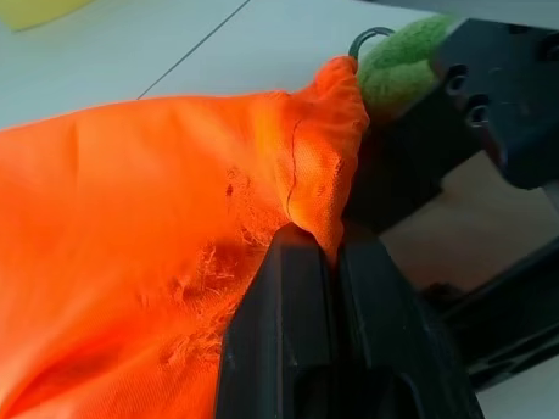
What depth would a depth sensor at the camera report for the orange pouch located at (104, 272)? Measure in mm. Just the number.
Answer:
126
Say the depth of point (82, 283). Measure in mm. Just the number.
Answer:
128
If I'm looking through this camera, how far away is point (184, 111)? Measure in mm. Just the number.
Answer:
134
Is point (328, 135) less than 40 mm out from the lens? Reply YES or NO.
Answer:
NO.
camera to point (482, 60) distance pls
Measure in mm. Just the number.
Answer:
89
